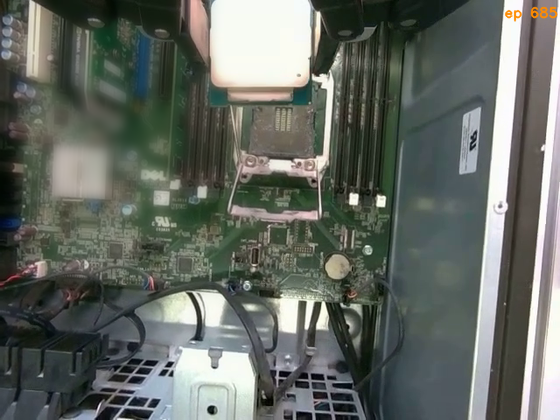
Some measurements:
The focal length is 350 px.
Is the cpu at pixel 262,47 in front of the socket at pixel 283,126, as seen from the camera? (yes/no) Yes
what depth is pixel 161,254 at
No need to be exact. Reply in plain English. 283 millimetres from the camera.
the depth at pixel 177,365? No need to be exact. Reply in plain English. 202 millimetres, roughly.
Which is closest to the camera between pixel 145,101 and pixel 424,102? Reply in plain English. Pixel 424,102 sits closer.
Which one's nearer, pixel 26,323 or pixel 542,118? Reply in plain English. Pixel 542,118 is in front.
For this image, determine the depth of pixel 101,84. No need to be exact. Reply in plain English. I'd estimate 221 millimetres.
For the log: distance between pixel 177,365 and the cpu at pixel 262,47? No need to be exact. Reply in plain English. approx 178 millimetres
